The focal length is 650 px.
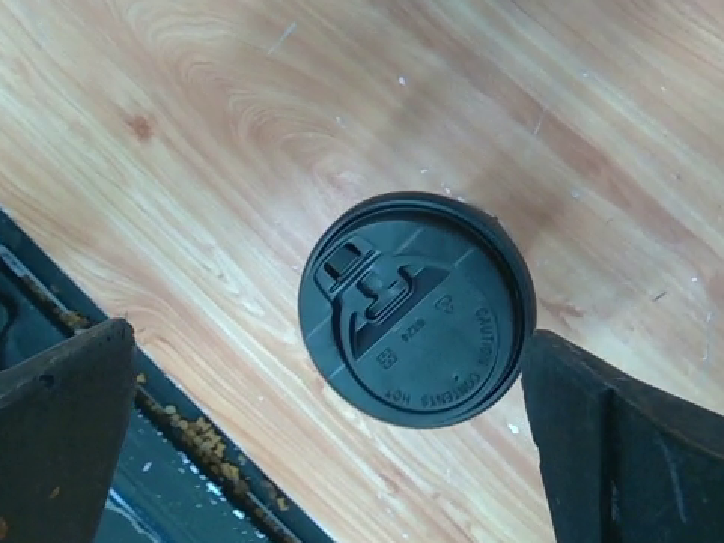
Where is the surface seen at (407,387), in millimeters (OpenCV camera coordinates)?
(17, 43, 240)

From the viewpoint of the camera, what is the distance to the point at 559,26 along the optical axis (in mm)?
304

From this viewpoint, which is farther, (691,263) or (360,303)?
(691,263)

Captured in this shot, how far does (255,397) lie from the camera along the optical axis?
40.0 centimetres

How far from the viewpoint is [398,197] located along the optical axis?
235 mm

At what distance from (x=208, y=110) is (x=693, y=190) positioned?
10.16 inches

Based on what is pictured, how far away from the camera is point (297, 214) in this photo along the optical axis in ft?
1.201

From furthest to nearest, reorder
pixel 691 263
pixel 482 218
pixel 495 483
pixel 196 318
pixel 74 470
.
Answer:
pixel 196 318 → pixel 495 483 → pixel 691 263 → pixel 482 218 → pixel 74 470

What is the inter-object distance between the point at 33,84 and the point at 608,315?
36.8cm

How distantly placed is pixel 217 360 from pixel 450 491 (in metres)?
0.160

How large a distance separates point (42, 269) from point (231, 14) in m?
0.230

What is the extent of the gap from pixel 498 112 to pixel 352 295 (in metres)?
0.140

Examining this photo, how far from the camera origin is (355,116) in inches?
13.52

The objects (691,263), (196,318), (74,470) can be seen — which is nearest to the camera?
(74,470)

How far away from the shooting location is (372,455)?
383mm

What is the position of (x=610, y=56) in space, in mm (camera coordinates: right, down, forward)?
(116, -101, 300)

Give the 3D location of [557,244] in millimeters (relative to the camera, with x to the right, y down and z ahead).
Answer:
(98, -14, 326)

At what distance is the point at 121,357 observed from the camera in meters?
0.138

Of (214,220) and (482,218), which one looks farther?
(214,220)

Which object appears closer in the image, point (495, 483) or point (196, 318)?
point (495, 483)

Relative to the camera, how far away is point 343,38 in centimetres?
33.7

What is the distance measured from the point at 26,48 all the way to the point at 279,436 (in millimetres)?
290

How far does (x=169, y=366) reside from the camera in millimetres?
415
